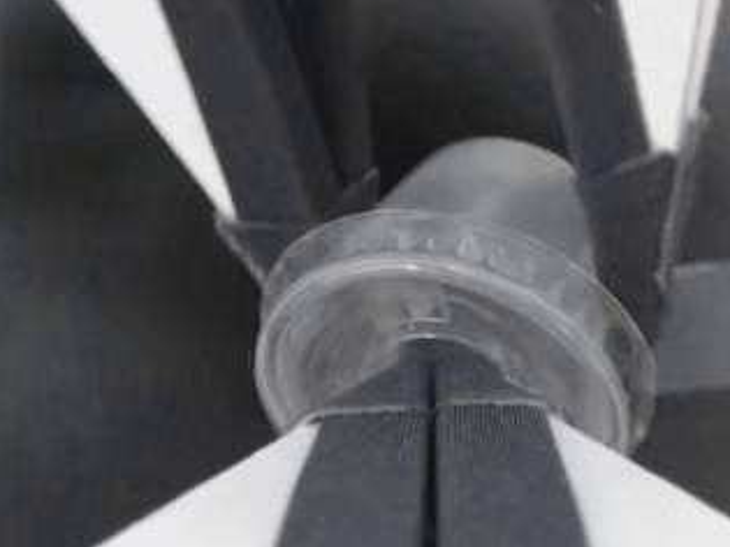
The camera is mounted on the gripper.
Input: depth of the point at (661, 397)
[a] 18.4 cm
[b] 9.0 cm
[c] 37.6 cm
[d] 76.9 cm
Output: [a] 18.4 cm
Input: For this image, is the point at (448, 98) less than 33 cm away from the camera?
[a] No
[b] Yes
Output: [b] Yes
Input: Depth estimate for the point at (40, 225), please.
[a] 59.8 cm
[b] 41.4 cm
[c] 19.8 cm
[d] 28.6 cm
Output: [c] 19.8 cm
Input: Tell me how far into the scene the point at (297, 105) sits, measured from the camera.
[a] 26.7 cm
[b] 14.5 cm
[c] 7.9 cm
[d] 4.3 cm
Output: [b] 14.5 cm
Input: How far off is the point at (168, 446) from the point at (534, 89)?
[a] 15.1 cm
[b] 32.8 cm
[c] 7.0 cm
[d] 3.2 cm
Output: [c] 7.0 cm
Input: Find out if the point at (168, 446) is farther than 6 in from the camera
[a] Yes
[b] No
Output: [a] Yes
